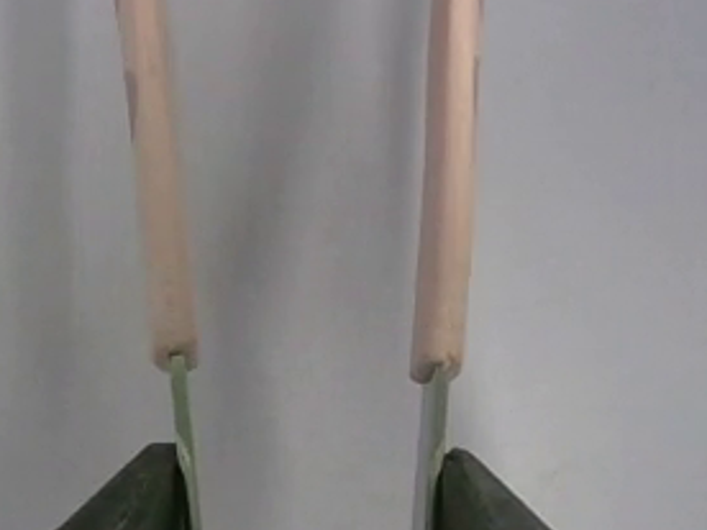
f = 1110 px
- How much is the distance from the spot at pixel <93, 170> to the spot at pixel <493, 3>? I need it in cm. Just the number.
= 8.0
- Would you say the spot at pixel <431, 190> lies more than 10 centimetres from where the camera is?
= Yes.
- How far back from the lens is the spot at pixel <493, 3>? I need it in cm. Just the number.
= 21.1
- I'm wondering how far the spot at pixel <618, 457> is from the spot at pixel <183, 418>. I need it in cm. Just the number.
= 7.9
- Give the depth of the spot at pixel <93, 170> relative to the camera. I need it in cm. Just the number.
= 20.3
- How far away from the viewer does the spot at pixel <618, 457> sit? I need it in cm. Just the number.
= 20.1
